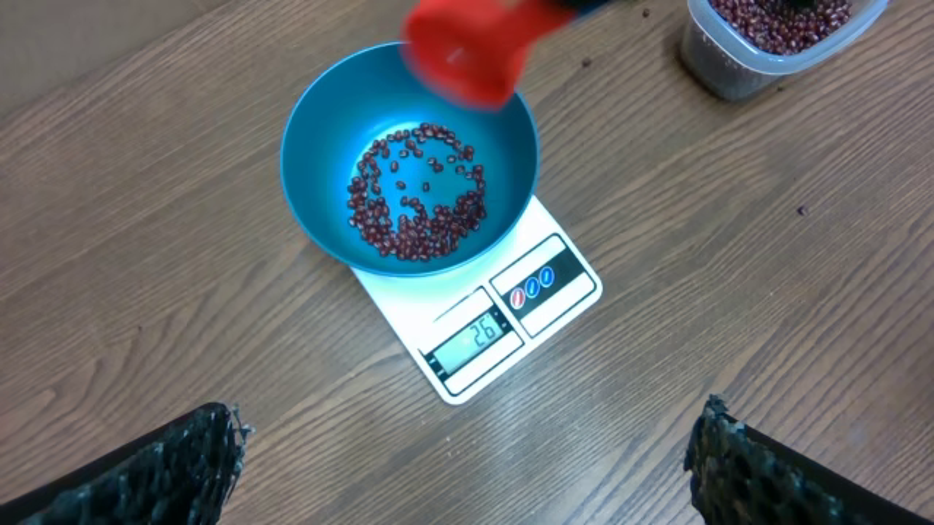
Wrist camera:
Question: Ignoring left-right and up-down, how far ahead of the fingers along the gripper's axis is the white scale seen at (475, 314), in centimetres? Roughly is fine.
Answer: ~24 cm

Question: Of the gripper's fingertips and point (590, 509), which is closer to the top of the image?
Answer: the gripper's fingertips

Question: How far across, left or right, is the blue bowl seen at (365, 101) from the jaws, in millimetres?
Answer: left: 77 mm

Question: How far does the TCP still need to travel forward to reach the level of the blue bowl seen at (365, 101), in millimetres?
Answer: ~298 mm

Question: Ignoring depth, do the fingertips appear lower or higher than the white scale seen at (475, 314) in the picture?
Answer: lower

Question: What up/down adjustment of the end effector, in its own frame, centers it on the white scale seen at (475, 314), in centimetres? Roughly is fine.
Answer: down: 12 cm

